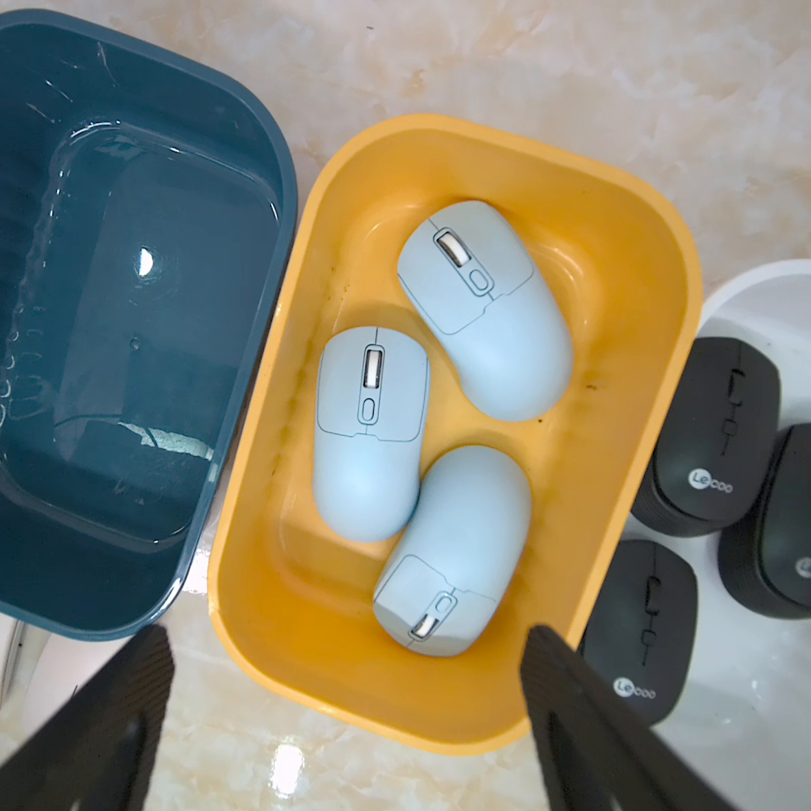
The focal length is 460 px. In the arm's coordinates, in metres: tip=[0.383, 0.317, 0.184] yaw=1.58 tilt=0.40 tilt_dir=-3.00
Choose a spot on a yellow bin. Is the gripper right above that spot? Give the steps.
Yellow bin: at (606, 238)
Going straight down, the gripper lands at: (366, 492)
Offset right in the image ≈ 0.110 m
Offset up in the image ≈ 0.113 m
Image right, in the arm's axes = (cos(yaw), sin(yaw)) = (cos(1.58), sin(1.58)) = (-0.009, 1.000)
Image up, in the arm's axes = (-sin(yaw), cos(yaw)) = (-1.000, -0.009)
Move = offset right × image right + offset up × image up = 0.110 × (-0.009, 1.000) + 0.113 × (-1.000, -0.009) = (-0.114, 0.109) m
New position = tip + move = (0.383, 0.317) + (-0.114, 0.109) = (0.269, 0.426) m
Length of the move = √((-0.114)² + 0.109²) = 0.158 m
Lined up (within 0.02 m)? 0.158 ≥ 0.02, so no
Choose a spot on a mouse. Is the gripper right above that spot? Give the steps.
Mouse: at (478, 293)
Going straight down, the gripper lands at: (366, 492)
Offset right in the image ≈ 0.051 m
Offset up in the image ≈ 0.089 m
Image right, in the arm's axes = (cos(yaw), sin(yaw)) = (cos(1.58), sin(1.58)) = (-0.009, 1.000)
Image up, in the arm's axes = (-sin(yaw), cos(yaw)) = (-1.000, -0.009)
Move = offset right × image right + offset up × image up = 0.051 × (-0.009, 1.000) + 0.089 × (-1.000, -0.009) = (-0.089, 0.050) m
New position = tip + move = (0.383, 0.317) + (-0.089, 0.050) = (0.294, 0.367) m
Length of the move = √((-0.089)² + 0.050²) = 0.102 m
Lined up (within 0.02 m)? 0.102 ≥ 0.02, so no
